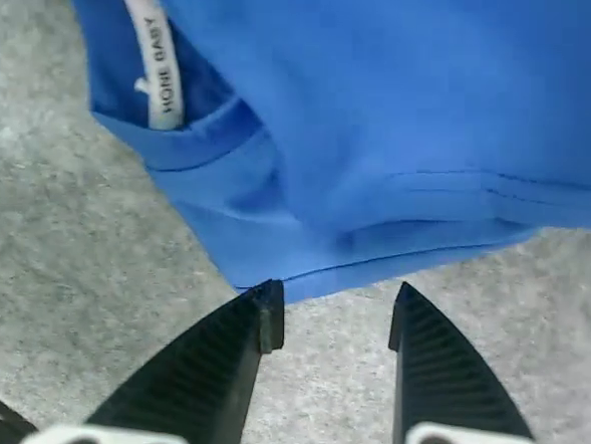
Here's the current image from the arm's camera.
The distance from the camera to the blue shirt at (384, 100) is 0.14 m.
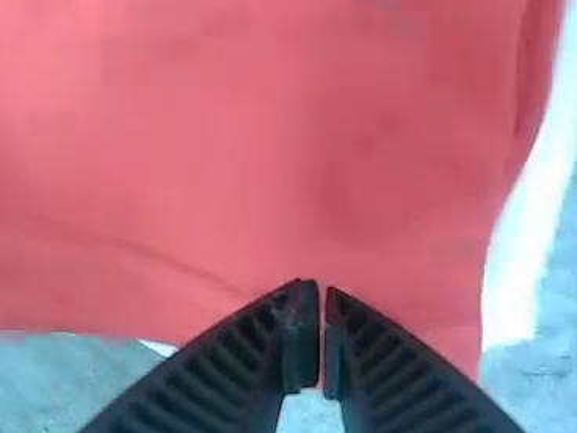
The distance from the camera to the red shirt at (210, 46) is 0.18 m.
